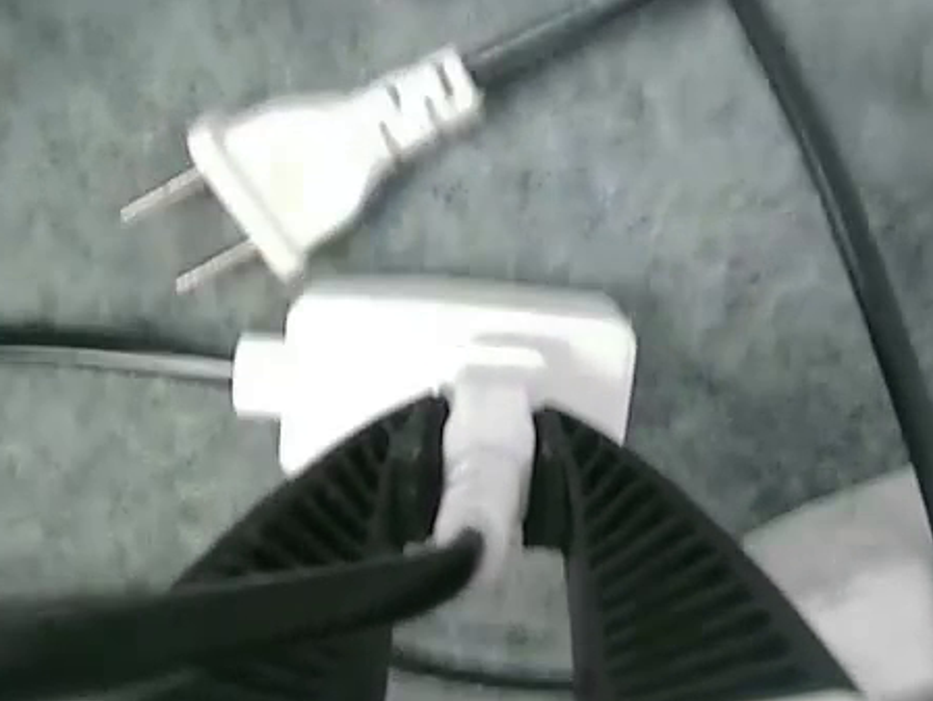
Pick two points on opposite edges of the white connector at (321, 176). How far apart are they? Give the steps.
Real size ≈ 2.1 cm
Edges: (261, 106), (356, 217)
Apparent size = sqrt((356 - 261)^2 + (217 - 106)^2) = 146 px
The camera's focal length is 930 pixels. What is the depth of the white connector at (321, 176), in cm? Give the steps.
Depth = focal length * real size / apparent size = 930 * 2.1 / 146 = 13.4 cm
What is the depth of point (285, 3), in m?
0.138
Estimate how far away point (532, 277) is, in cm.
14.9
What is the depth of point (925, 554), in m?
0.141
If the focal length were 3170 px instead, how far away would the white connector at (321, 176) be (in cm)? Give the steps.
Depth = focal length * real size / apparent size = 3170 * 2.1 / 146 = 45.6 cm
